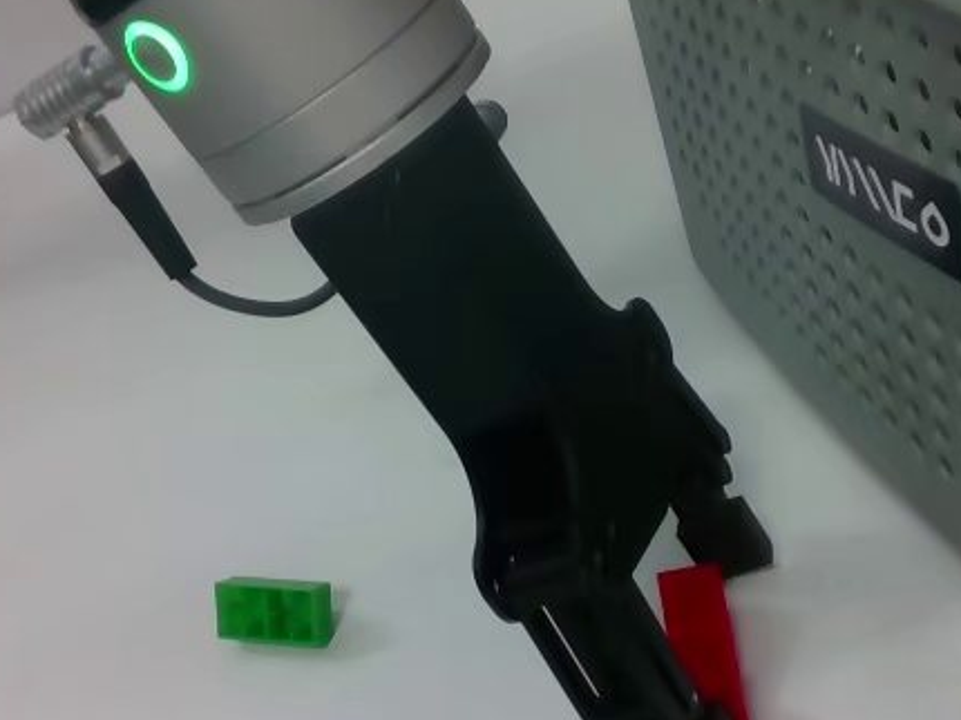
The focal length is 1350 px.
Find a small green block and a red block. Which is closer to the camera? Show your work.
Small green block: pixel (255, 611), depth ≈ 37.1 cm
Red block: pixel (693, 591), depth ≈ 33.1 cm
Comparison: 33.1 < 37.1
Closer to the camera: red block
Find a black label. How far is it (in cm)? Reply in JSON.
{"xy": [881, 188], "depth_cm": 27.4}
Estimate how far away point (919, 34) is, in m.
0.235
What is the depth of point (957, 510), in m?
0.312
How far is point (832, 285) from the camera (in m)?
0.320
